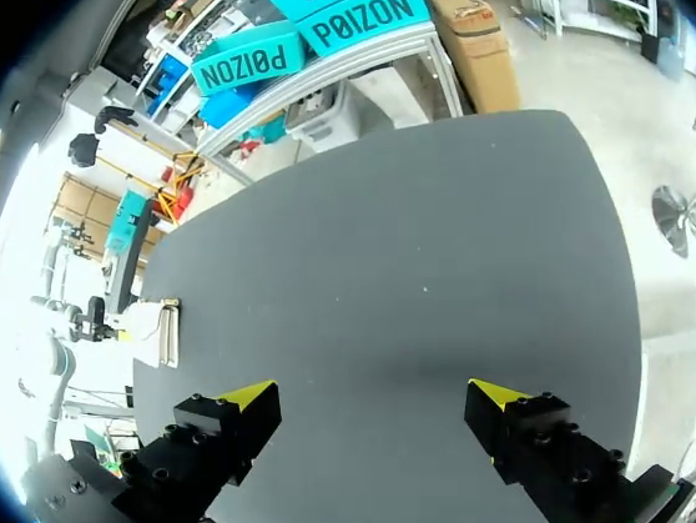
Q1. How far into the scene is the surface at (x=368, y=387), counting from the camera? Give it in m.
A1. Roughly 0.236 m.

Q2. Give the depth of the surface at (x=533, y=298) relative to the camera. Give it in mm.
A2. The surface at (x=533, y=298) sits about 185 mm away.

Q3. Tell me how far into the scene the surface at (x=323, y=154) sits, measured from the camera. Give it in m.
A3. Roughly 0.395 m.

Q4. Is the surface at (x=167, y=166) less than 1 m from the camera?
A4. No

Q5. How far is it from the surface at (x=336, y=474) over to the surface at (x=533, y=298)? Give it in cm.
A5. Somewhere around 26.9 cm.

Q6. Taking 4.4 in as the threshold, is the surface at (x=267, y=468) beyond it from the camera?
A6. Yes

